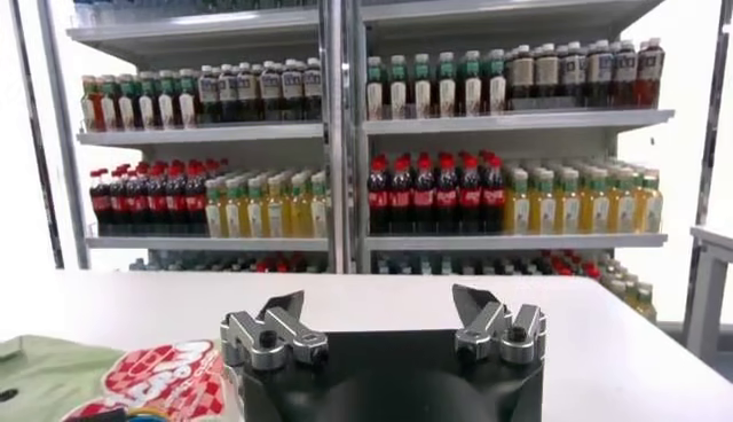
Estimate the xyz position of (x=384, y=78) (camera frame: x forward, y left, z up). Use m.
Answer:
(1.168, -0.041, 0.421)

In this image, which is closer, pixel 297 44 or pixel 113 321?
pixel 113 321

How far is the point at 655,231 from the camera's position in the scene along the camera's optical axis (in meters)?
1.090

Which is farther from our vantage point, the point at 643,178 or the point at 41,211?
the point at 41,211

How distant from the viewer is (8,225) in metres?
2.129

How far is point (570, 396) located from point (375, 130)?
2.978 feet

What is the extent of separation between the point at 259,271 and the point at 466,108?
0.849 metres

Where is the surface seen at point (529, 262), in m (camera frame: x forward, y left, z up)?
(1.320, -0.554, -0.161)

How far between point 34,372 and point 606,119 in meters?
1.284

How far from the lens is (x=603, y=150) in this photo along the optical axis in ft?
4.570

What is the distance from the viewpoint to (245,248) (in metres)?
1.232

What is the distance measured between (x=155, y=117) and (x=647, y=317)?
166.7 centimetres

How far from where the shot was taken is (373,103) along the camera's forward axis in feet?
3.795

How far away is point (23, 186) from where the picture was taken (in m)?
2.079

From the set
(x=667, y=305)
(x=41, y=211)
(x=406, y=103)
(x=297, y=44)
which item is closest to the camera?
(x=406, y=103)

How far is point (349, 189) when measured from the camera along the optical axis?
1.088m

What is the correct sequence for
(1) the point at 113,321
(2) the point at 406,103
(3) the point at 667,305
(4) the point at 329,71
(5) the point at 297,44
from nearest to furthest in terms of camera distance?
(1) the point at 113,321 → (4) the point at 329,71 → (2) the point at 406,103 → (5) the point at 297,44 → (3) the point at 667,305

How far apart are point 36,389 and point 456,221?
1007mm

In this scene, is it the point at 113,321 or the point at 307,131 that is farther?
the point at 307,131

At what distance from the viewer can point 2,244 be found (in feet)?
7.063

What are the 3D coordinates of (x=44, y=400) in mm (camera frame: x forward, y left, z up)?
(354, 306, -173)

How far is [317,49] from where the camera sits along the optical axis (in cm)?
139.1

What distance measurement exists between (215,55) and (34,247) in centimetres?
166.4
